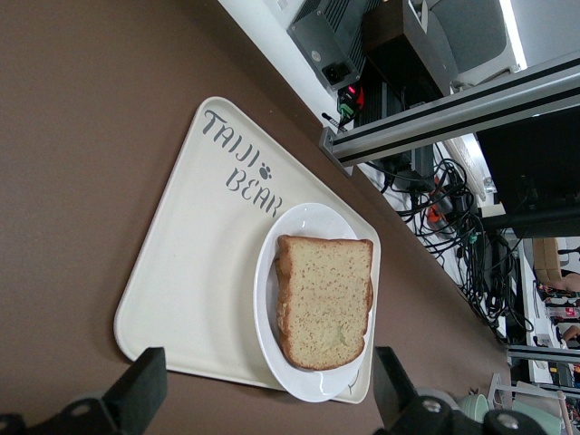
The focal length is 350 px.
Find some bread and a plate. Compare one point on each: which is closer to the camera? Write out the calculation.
Bread: pixel (324, 296), depth: about 38.6 cm
Plate: pixel (311, 219), depth: about 43.4 cm
Depths: 38.6 < 43.4
Answer: bread
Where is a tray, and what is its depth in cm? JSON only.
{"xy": [186, 301], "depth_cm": 31.0}
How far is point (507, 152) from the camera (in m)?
0.88
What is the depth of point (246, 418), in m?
0.34
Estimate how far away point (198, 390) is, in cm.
30.6
